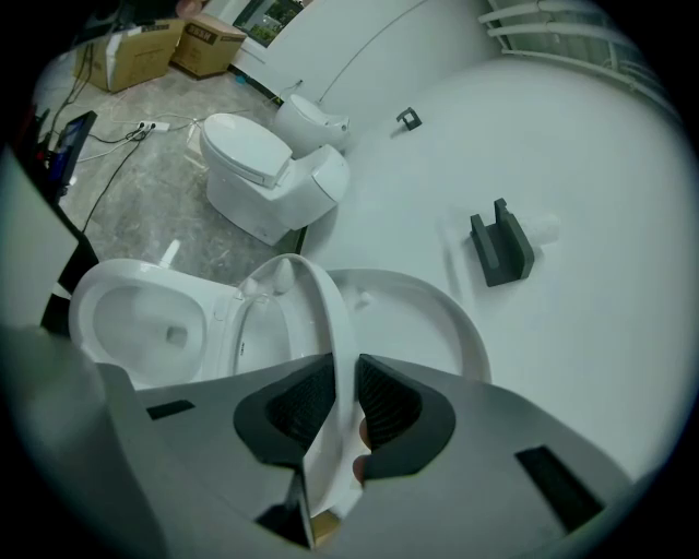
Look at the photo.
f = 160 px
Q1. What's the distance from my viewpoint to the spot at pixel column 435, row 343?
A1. About 19.2 cm

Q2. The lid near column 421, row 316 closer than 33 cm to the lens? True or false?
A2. True

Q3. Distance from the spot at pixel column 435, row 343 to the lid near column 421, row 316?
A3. About 4.1 cm

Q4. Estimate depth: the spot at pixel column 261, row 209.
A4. About 73.3 cm

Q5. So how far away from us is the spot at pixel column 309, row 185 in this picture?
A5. About 57.0 cm

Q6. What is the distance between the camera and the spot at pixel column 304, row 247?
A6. About 104.8 cm

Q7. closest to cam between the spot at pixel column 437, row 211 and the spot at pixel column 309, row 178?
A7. The spot at pixel column 437, row 211

